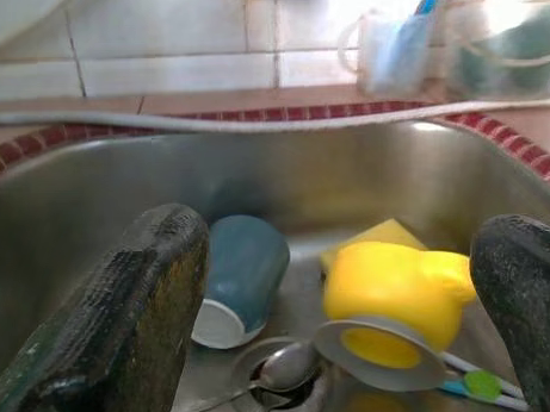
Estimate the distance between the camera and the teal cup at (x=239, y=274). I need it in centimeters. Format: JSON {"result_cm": 38.0}
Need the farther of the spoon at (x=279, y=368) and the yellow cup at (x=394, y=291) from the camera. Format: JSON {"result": "spoon"}
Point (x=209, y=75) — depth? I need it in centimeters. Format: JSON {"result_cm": 47.6}
